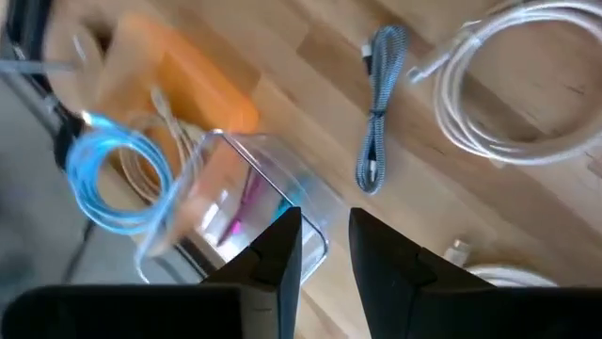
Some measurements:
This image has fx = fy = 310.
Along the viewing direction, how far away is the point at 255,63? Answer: 36.3 cm
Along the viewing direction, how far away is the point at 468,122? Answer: 26.9 cm
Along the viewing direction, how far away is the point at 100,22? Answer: 45.7 cm
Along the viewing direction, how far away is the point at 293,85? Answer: 34.8 cm
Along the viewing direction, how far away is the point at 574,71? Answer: 24.2 cm
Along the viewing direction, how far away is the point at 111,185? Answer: 46.1 cm
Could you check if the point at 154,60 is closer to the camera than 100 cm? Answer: Yep
